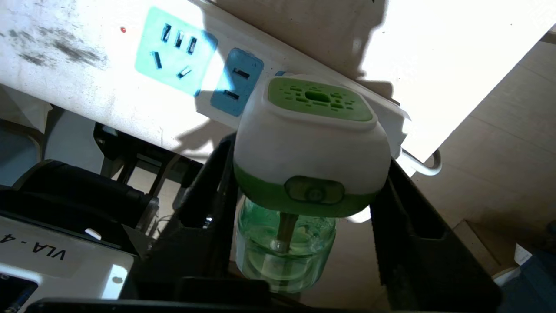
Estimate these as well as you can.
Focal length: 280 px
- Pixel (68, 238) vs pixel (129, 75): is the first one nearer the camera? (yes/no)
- no
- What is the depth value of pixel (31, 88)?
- About 17.5 cm.
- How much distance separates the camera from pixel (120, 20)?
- It's 14.8 cm away.
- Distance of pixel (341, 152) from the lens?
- Looks like 8.5 cm.
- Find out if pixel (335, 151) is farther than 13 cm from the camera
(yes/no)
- no
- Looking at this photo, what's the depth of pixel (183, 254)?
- I'd estimate 7.1 cm.
